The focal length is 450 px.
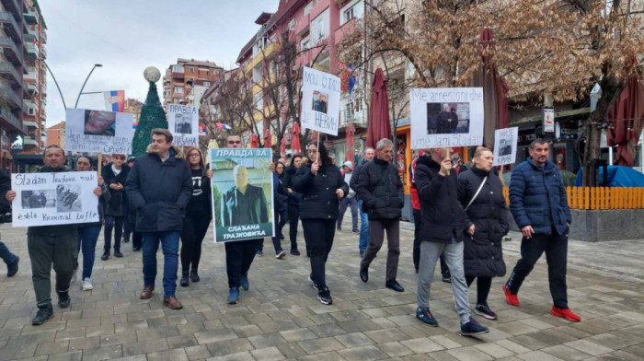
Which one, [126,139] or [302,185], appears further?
[126,139]

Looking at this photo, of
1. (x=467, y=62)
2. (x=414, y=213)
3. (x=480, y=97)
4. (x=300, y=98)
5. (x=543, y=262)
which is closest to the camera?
(x=480, y=97)

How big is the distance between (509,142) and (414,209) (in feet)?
9.85

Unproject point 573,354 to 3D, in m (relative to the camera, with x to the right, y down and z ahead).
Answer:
(2.17, 1.50, 3.92)

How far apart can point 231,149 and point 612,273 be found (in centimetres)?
614

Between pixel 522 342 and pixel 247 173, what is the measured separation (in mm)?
3626

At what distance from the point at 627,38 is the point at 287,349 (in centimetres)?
983

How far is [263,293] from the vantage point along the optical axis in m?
5.89

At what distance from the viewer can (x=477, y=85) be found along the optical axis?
8719mm

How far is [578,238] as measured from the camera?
34.4 ft

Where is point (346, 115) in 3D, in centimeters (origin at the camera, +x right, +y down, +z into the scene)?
(161, -430, 3005)

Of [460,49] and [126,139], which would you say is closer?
[126,139]

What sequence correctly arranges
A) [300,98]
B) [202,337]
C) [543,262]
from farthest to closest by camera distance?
[300,98]
[543,262]
[202,337]

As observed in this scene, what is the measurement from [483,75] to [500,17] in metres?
2.93

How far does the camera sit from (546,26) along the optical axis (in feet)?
36.4

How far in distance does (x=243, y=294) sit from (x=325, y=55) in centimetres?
2795

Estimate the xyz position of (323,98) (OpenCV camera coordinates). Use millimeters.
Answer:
(18, -1097, 6043)

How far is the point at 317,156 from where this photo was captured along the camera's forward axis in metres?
5.60

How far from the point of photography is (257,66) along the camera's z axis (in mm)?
44156

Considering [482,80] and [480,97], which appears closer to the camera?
[480,97]

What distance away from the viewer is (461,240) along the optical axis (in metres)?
4.61

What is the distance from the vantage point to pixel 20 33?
180ft

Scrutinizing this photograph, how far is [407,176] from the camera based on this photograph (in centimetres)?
2467
